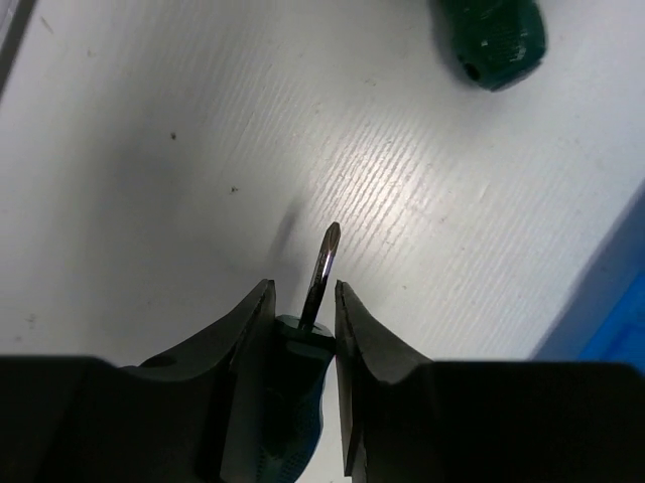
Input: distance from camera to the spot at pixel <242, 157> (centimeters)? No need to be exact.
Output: 18
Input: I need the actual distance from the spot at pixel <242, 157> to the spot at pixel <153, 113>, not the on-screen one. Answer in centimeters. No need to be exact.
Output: 4
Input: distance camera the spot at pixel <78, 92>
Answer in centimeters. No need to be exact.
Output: 16
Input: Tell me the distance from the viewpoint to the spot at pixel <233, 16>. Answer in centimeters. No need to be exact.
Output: 16
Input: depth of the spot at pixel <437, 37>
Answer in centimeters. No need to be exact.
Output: 17
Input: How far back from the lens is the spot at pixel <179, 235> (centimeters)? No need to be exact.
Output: 18
